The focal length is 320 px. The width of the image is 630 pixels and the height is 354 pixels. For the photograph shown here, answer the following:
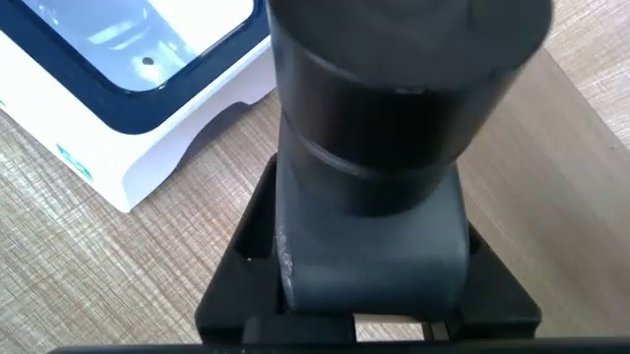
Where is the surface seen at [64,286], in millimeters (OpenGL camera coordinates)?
(-107, -48, -136)

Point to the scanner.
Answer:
(129,88)

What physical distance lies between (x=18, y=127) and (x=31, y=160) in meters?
0.02

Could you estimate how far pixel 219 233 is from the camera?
165 millimetres

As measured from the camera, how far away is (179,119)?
0.13 m

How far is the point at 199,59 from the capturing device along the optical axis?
13.8 cm

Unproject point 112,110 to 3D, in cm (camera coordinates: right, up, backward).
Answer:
(-7.3, 2.3, -11.5)

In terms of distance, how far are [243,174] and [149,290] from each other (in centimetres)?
7.2

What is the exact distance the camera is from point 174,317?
0.484 ft

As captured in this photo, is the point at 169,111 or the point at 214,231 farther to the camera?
the point at 214,231

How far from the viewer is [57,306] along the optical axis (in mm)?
133

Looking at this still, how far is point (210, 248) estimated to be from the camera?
16.1cm

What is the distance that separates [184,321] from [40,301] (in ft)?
0.19

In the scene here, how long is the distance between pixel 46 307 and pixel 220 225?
7.7 centimetres

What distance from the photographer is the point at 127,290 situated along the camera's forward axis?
14.4 cm

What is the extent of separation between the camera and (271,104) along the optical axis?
18.9cm
